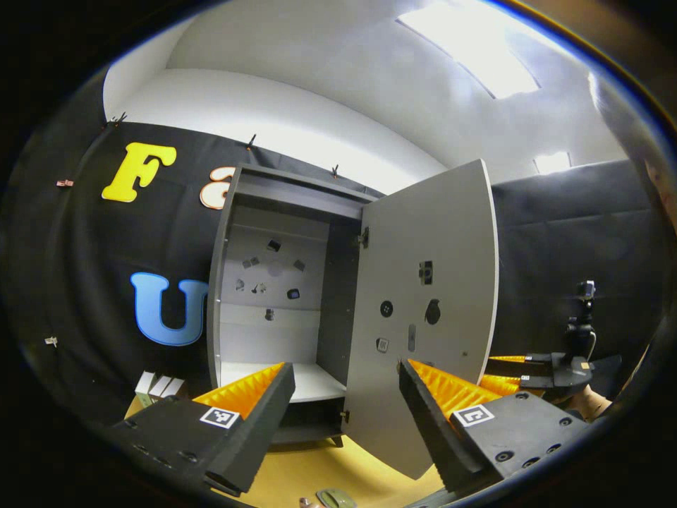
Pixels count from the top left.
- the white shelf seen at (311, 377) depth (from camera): 24 inches.
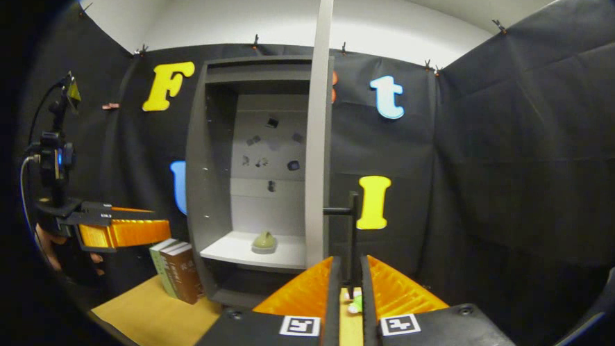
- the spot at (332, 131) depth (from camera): 14 inches.
